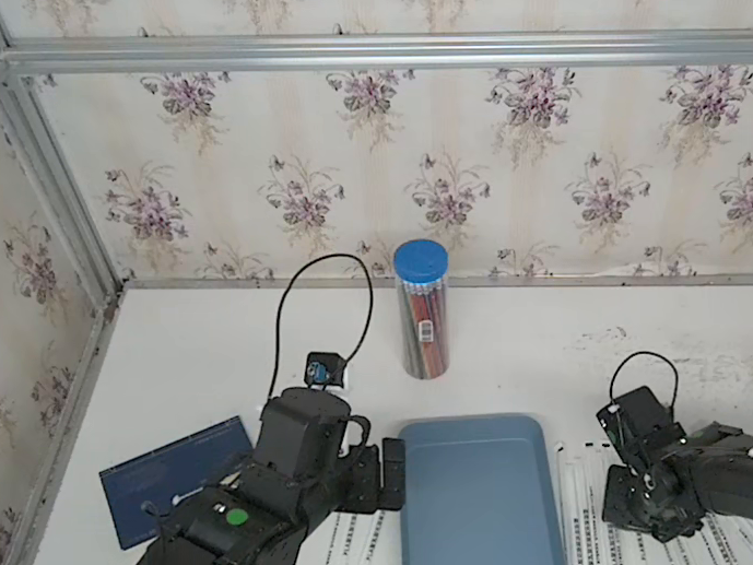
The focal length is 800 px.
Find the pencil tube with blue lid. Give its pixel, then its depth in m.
(422, 266), 0.978 m
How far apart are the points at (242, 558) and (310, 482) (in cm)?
9.9
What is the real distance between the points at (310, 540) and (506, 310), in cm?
49.0
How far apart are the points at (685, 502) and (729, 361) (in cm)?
47.8
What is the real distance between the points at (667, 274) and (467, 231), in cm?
33.1
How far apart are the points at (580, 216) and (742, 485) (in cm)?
64.6
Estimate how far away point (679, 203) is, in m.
1.19
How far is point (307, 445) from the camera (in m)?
0.61
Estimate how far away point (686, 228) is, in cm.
122.0
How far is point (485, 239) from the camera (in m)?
1.23
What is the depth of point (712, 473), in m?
0.67
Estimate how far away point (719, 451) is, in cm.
68.7
